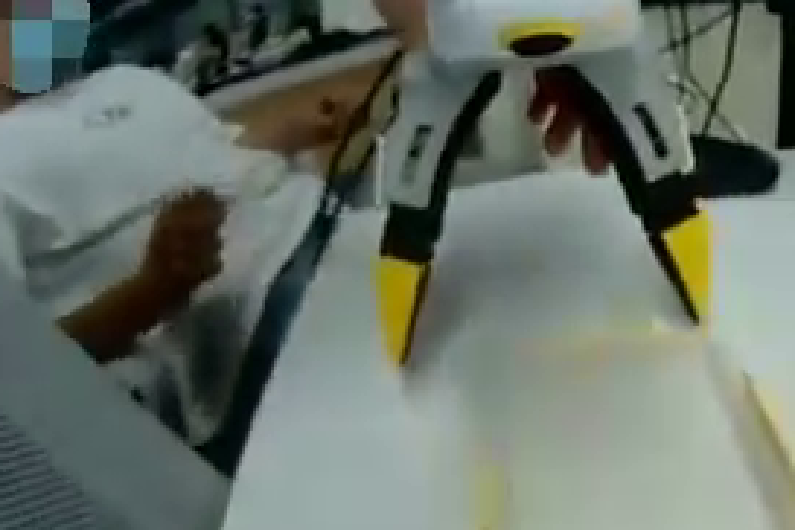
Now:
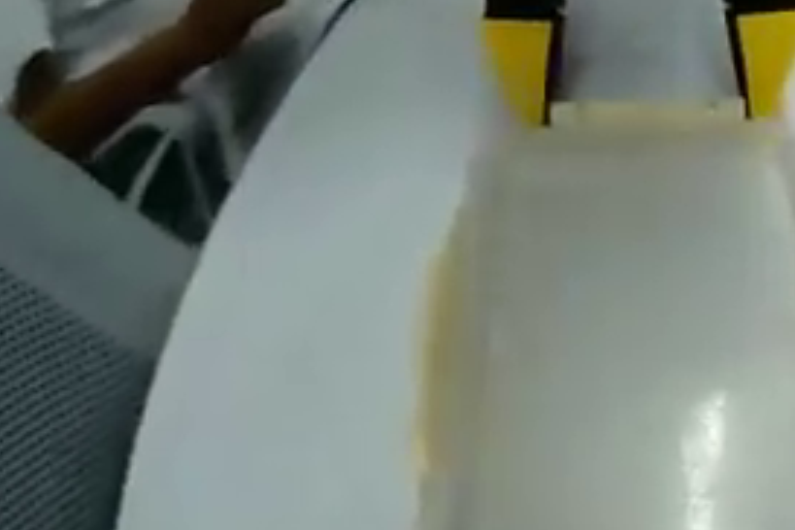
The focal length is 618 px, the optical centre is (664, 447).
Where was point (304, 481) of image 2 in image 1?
out of view
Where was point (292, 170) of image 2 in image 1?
[312, 394]
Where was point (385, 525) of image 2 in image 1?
out of view
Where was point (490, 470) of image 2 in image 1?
out of view
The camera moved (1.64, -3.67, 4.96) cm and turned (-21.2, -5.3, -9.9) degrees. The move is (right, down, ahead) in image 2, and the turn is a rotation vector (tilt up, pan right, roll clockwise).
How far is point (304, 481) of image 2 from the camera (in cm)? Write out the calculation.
Same point in image 1: out of view, so can't triangulate
Depth ≈ 14.6 cm
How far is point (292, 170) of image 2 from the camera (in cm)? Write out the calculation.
Same point in image 1: (312, 394)
Lens distortion: too large to triangulate
Depth ≈ 19.1 cm
